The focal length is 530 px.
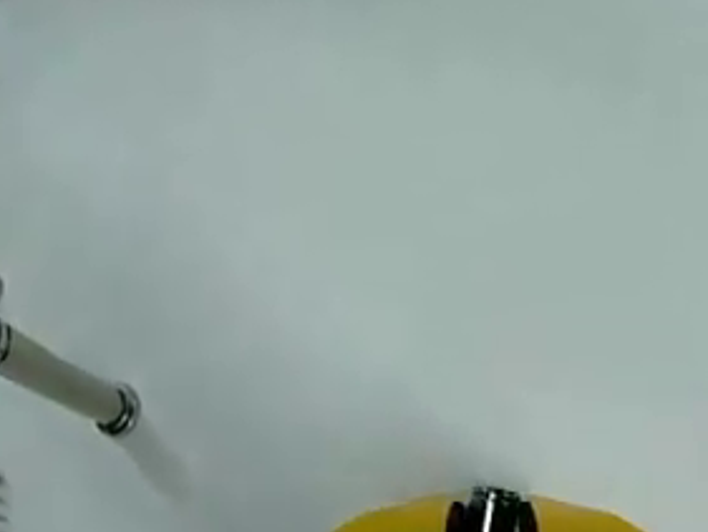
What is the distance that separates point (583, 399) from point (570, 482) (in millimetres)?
23

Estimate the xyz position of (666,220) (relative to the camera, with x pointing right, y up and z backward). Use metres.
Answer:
(0.099, 0.015, -0.149)

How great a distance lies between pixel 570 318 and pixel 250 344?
0.305 feet

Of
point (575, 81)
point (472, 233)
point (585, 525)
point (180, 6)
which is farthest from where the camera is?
point (180, 6)

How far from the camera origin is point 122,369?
160mm

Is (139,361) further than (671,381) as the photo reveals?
Yes

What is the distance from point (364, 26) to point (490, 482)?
19.1cm

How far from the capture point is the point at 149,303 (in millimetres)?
170

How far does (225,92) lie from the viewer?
0.21 metres

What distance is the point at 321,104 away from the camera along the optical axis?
19.9cm

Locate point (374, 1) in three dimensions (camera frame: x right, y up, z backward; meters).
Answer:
(0.005, 0.124, -0.231)

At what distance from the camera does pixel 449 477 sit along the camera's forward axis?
12.7 centimetres

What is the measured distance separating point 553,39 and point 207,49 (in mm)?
158

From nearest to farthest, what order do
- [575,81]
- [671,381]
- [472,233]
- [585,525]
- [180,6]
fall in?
[585,525] → [671,381] → [472,233] → [575,81] → [180,6]

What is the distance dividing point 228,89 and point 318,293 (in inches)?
4.29

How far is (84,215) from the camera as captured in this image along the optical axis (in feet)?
0.65

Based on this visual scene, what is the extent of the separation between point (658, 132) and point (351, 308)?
0.13m

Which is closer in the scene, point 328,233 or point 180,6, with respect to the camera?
point 328,233

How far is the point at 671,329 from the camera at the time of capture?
0.433ft

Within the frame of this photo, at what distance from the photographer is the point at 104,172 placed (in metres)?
0.21

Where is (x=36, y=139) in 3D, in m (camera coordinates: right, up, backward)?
(-0.165, 0.061, -0.232)

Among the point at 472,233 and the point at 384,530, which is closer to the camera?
the point at 384,530

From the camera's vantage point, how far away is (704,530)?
0.339ft
